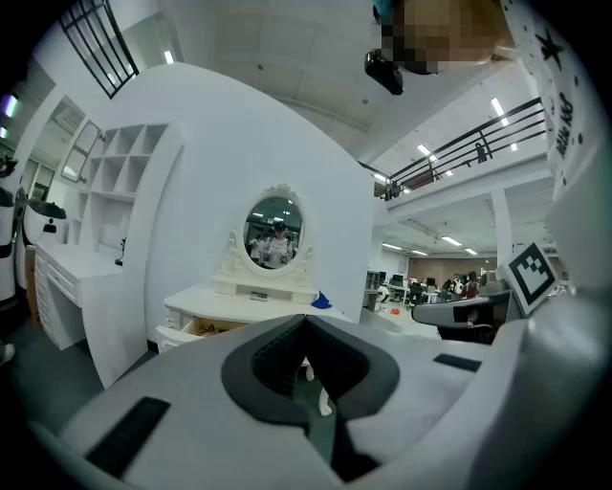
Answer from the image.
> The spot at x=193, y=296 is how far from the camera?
Maybe 661 millimeters.
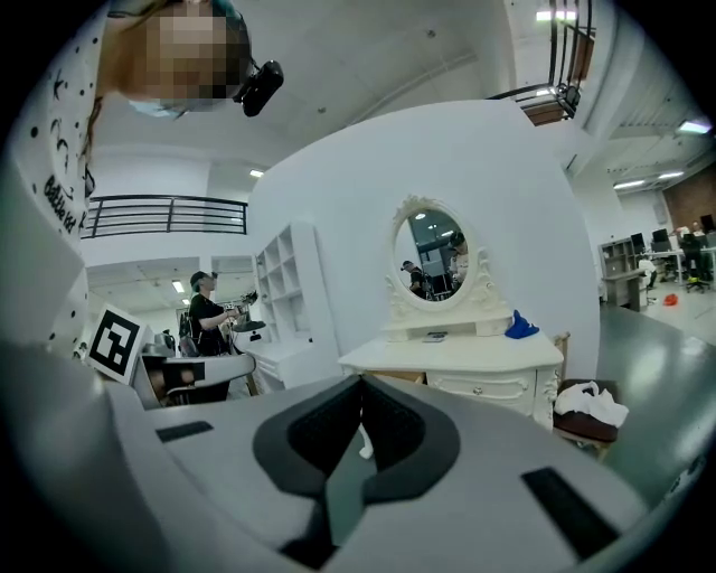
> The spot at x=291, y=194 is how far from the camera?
Maybe 1868 millimeters.
